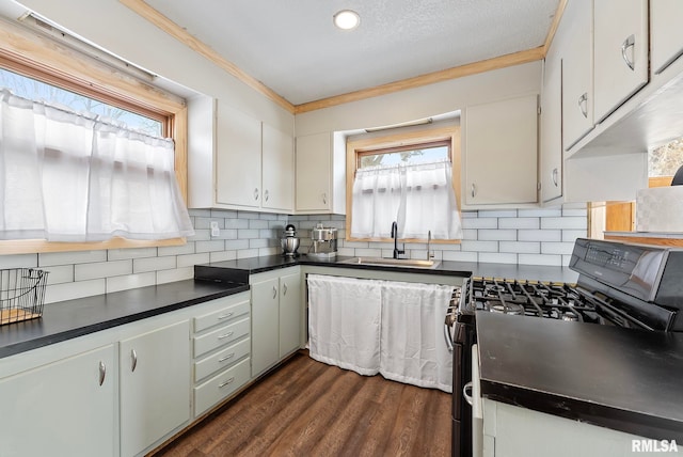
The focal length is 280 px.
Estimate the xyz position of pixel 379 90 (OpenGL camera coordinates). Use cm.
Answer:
(35, 127, -262)

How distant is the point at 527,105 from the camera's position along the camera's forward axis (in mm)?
2078

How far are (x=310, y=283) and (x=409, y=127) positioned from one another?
1759mm

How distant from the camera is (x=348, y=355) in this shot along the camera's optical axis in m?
2.41

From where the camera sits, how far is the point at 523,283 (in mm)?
1553

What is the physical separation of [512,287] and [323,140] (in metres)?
2.14

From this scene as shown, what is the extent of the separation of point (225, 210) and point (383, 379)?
194 cm

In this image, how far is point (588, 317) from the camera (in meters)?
0.98

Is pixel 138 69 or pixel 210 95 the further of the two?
pixel 210 95

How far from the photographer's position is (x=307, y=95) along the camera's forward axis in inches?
110

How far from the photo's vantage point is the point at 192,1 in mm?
1641

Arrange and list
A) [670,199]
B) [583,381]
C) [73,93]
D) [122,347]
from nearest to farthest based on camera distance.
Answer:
[583,381] < [670,199] < [122,347] < [73,93]

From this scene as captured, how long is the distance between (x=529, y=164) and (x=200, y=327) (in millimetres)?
2475

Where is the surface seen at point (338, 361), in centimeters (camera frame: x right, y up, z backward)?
(-2, -115, -245)

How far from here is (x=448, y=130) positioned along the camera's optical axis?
8.43 ft

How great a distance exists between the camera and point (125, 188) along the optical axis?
5.83ft

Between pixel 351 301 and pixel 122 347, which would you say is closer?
pixel 122 347

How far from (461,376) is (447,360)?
1.15 meters

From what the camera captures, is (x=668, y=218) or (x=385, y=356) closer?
(x=668, y=218)

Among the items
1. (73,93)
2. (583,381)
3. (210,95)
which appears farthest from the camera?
(210,95)

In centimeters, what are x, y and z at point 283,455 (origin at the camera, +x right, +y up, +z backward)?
(-31, -121, -152)

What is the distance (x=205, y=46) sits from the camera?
2.04 meters

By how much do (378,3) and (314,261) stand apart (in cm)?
196
